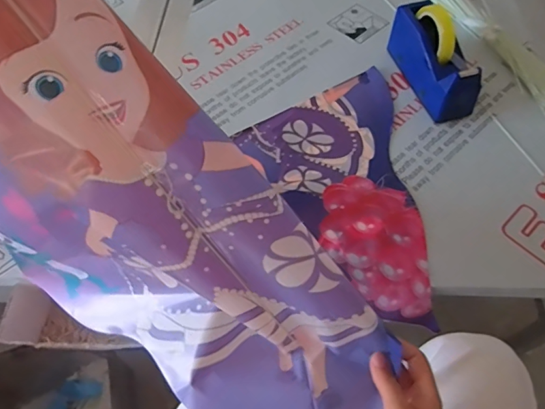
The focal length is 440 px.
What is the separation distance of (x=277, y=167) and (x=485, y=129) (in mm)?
356

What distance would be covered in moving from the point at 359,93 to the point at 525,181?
31.0 cm

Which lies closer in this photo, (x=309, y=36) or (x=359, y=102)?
(x=359, y=102)

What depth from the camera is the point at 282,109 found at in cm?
77.2

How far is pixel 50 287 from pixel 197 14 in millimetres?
634

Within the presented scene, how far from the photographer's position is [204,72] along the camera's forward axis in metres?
0.832

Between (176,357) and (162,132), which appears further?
(176,357)

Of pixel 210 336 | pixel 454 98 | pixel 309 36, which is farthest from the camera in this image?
pixel 309 36

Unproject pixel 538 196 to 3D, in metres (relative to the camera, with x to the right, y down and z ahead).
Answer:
(0.405, -0.012, 0.657)

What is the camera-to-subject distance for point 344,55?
839 millimetres

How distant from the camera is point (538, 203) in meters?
0.652

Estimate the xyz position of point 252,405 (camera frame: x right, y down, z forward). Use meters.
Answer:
(-0.018, 0.185, 0.409)

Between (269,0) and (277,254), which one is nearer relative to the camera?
(277,254)

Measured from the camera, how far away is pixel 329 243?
629 millimetres

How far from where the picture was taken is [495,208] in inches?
25.51

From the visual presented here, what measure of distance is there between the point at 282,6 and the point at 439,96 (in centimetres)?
40.7

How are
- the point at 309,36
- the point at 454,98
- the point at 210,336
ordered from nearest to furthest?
the point at 210,336
the point at 454,98
the point at 309,36

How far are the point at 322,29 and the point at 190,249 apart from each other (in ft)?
2.244

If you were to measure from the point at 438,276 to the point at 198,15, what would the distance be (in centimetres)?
70.6

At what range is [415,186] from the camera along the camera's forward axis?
675 mm

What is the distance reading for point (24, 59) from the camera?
25.5 cm

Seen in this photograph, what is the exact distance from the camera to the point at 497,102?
757mm

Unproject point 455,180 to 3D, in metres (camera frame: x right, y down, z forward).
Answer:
(0.287, -0.038, 0.679)
